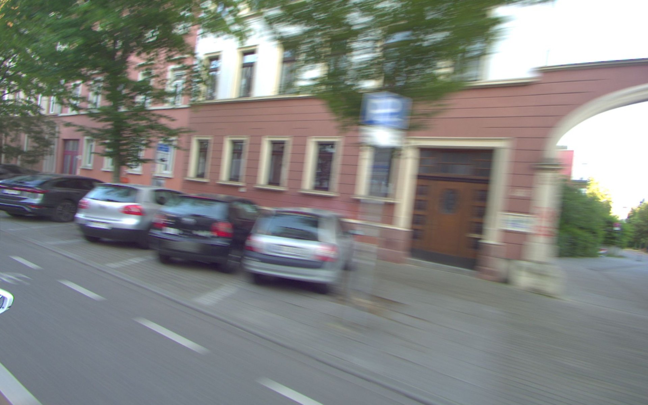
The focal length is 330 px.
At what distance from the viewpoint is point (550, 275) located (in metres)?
7.95

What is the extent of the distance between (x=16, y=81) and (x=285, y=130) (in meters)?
11.9

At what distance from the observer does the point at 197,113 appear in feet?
42.9

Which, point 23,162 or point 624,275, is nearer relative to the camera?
point 624,275

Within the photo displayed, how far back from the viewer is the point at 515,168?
8656mm

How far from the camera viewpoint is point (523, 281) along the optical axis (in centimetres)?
822

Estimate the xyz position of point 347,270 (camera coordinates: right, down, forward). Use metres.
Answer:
(0.55, 1.41, 8.21)

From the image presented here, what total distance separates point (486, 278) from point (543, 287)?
127 cm

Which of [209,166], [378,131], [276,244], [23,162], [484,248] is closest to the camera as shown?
[378,131]

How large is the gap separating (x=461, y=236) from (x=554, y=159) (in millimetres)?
2914

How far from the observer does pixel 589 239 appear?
24.1 meters

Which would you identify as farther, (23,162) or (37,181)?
(23,162)

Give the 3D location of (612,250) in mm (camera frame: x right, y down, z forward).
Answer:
(25453, 3304, 29559)

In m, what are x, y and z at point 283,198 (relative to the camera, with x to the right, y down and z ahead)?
(-1.58, -0.45, 12.47)

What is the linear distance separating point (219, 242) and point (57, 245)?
13.9 feet

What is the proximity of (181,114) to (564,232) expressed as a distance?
24.6 metres

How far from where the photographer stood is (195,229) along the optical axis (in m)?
6.23

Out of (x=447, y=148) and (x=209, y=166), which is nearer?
(x=447, y=148)

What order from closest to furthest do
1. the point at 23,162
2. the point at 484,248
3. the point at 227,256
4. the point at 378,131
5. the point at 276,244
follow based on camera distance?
1. the point at 378,131
2. the point at 276,244
3. the point at 227,256
4. the point at 484,248
5. the point at 23,162

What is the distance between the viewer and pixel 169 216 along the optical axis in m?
6.25

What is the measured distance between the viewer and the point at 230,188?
13934 millimetres

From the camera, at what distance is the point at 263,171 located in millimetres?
13091

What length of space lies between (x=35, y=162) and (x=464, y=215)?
28933mm
